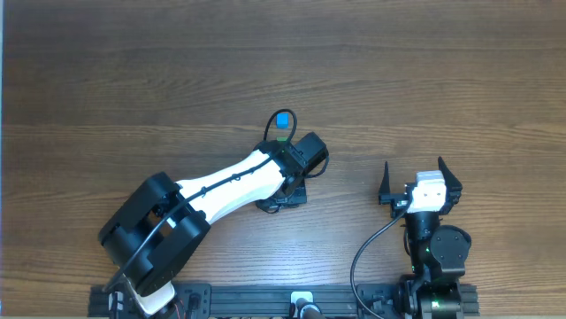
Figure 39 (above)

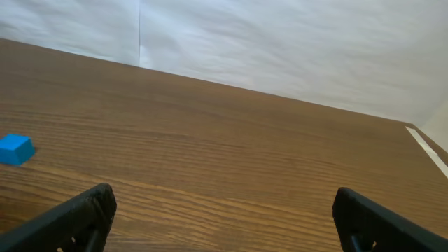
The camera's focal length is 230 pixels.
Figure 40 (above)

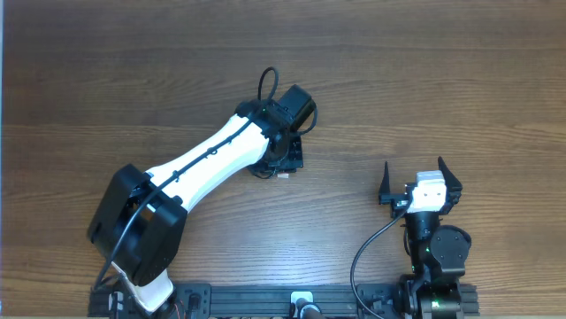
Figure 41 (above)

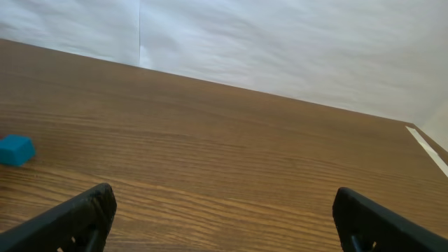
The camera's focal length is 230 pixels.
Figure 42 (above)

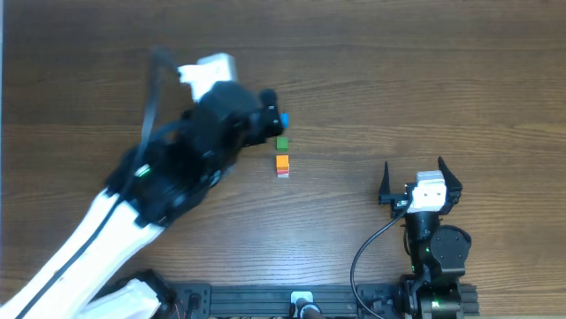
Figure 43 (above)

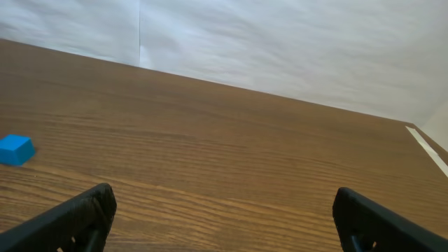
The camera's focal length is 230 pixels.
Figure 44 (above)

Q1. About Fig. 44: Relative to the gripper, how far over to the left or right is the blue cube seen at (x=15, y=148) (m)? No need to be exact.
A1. 0.26 m to the left

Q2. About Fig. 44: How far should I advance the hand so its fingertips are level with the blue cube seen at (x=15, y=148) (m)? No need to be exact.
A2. about 0.15 m

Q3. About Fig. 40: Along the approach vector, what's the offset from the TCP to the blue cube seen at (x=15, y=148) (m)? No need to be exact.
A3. about 0.15 m

